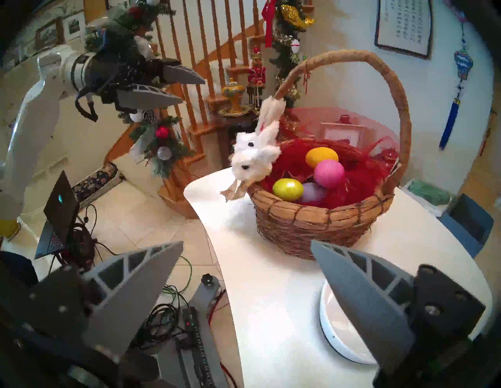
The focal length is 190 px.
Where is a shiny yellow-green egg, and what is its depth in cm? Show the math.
Pixel: (287, 190)
Opposite edges: (272, 187), (303, 192)
Span in the image = sqrt((303 - 272)**2 + (192 - 187)**2) = 31 px
True span ~ 4.4 cm
Depth = focal length * true span / span in the image = 190 * 4.4 / 31 = 27.0 cm
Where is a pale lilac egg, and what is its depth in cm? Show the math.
Pixel: (313, 192)
Opposite edges: (303, 192), (326, 193)
Span in the image = sqrt((326 - 303)**2 + (193 - 192)**2) = 23 px
True span ~ 3.4 cm
Depth = focal length * true span / span in the image = 190 * 3.4 / 23 = 28.1 cm
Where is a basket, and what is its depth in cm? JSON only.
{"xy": [312, 219], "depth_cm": 22.8}
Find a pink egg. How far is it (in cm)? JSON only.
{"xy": [329, 173], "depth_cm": 24.6}
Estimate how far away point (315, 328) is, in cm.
23.1
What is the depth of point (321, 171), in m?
0.25
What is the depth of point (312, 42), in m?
1.20
